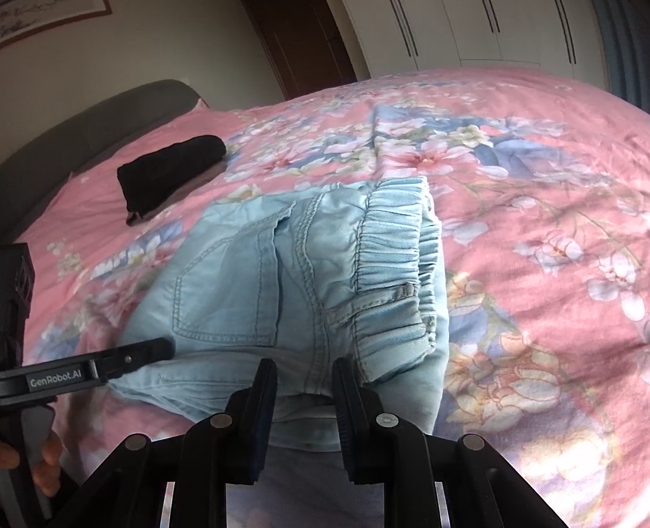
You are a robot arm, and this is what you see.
Find a gathered elastic waistband and give the pixel.
=> 398,273
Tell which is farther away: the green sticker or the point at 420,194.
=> I can't tell, because I don't see any green sticker.
